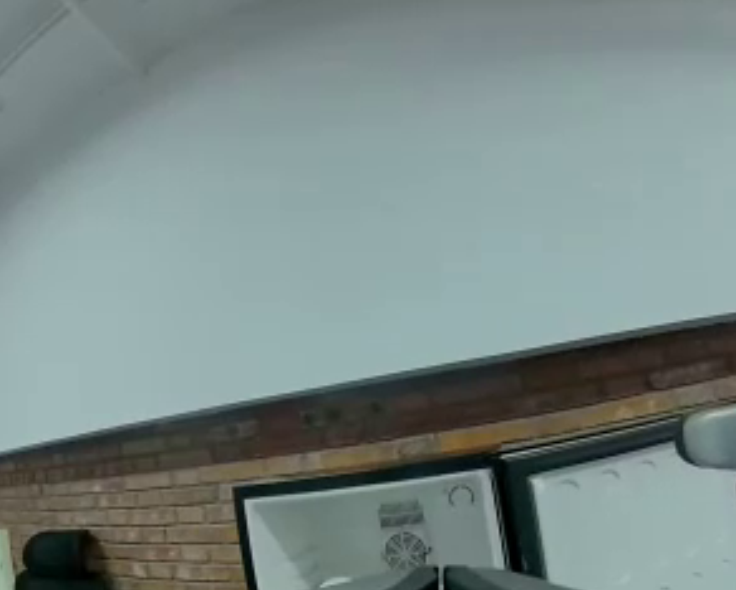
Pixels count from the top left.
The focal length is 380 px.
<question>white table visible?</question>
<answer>no</answer>
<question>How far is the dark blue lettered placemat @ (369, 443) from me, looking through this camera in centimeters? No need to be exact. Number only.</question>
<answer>not visible</answer>
